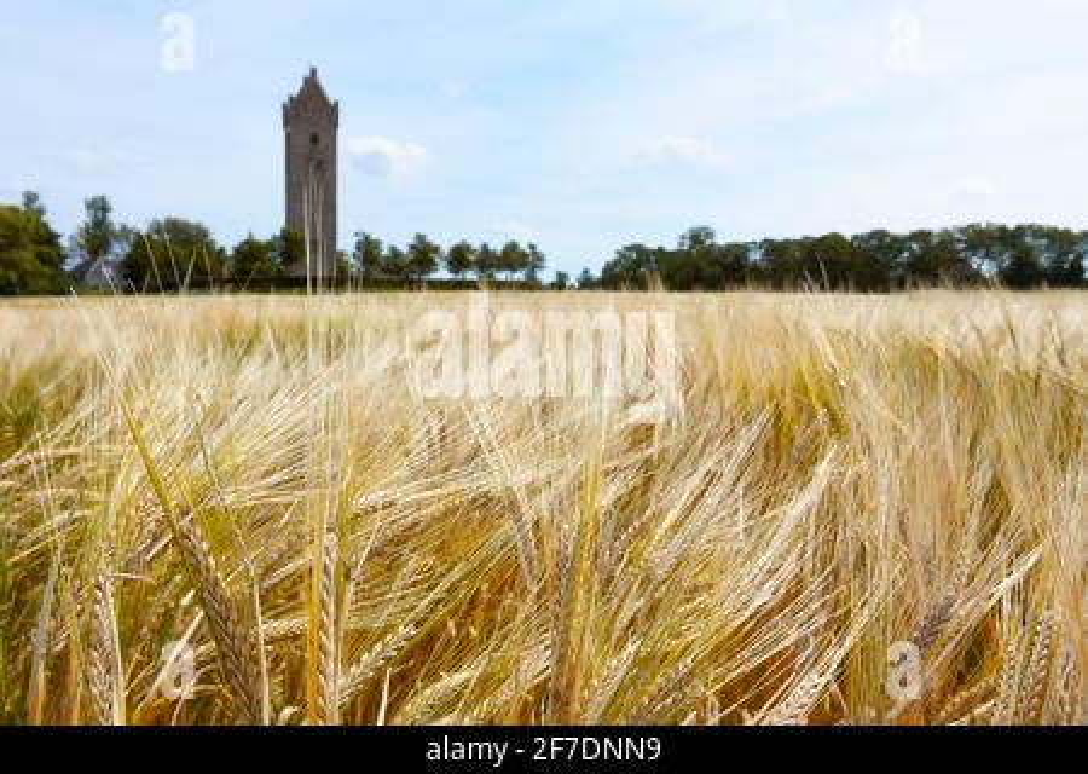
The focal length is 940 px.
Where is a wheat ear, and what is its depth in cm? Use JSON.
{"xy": [327, 634], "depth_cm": 43.2}
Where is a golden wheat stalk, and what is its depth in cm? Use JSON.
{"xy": [105, 659], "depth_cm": 43.6}
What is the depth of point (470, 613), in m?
0.579
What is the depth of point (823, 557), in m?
0.597
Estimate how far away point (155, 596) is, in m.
0.517
